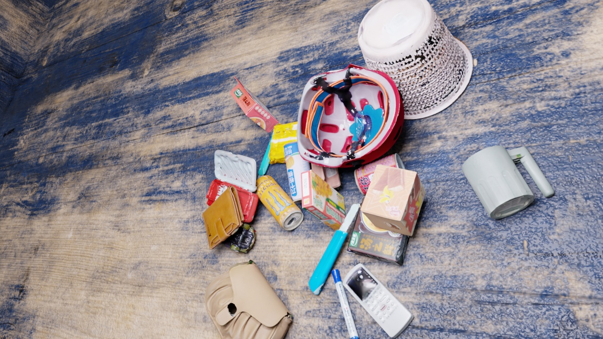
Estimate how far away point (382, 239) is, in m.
0.838
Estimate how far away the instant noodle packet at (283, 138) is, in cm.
107.2
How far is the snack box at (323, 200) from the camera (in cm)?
88.7
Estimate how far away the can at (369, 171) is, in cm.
89.4
